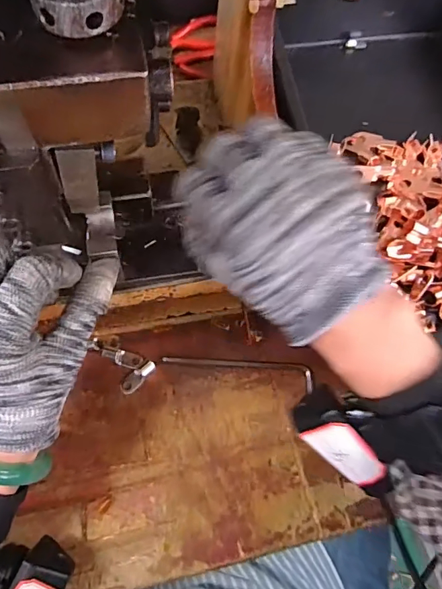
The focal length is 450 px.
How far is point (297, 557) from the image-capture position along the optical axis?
0.483m

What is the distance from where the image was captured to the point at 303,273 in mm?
221

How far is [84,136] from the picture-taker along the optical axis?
0.162 m

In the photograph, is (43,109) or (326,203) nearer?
(43,109)

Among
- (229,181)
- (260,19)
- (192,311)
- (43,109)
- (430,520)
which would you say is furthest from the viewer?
(192,311)

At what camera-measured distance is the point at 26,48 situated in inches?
5.53

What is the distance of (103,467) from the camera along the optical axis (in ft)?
1.087

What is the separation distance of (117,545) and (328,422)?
0.174 metres

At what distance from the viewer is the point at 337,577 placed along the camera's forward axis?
1.547 ft

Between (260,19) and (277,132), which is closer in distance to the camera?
(277,132)

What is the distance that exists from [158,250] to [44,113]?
14.8cm

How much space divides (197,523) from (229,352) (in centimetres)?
12.7

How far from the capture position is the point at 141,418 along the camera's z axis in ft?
1.133

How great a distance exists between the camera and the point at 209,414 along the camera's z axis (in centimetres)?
35.1

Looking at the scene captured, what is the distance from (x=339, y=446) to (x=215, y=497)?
0.109 m

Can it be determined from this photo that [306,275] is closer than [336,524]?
Yes

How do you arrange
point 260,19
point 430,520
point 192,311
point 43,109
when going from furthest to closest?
point 192,311, point 260,19, point 430,520, point 43,109

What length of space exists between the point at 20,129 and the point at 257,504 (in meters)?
0.290

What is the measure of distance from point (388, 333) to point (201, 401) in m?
0.168

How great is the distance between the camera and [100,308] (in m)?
0.243

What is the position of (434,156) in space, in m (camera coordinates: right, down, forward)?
(0.205, -0.133, 0.455)

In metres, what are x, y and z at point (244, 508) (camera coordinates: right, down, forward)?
(0.016, 0.154, 0.329)

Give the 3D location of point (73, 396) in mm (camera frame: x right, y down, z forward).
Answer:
(-115, 79, 344)
